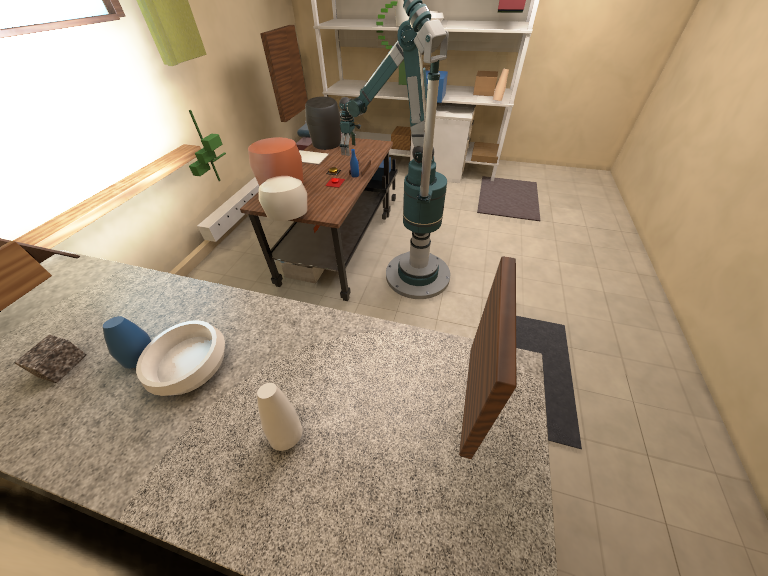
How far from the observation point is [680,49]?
3016 mm

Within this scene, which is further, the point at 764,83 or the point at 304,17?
the point at 304,17

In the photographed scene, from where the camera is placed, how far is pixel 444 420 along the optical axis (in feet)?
3.20

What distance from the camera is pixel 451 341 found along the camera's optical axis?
1178 mm

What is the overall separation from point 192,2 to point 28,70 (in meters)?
1.45

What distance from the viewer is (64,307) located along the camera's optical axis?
1330mm

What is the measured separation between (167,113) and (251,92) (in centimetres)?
114.6

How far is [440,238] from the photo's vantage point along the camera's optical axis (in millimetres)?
3125

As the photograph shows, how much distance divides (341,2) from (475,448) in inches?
179.56

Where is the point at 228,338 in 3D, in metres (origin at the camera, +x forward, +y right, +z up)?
(1.205, -0.599, -0.194)

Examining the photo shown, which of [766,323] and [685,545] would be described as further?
[766,323]

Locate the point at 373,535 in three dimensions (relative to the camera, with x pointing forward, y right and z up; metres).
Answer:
(0.784, -0.026, -0.620)

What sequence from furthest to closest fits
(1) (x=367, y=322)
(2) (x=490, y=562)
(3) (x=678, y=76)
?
(3) (x=678, y=76)
(1) (x=367, y=322)
(2) (x=490, y=562)

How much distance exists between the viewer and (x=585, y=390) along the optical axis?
200.5 cm

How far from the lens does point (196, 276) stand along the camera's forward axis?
2804 mm

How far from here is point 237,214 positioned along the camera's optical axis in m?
3.14

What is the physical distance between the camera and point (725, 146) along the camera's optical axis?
224.0 centimetres

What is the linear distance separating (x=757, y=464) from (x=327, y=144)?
343.8 cm

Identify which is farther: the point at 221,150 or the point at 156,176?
the point at 221,150

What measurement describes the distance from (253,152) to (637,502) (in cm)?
296.1

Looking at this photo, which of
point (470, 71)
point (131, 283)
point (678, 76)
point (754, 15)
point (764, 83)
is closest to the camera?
point (131, 283)

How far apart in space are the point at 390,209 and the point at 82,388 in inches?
110.88

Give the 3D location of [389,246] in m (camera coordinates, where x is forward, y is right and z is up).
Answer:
(3.052, 0.054, 0.405)
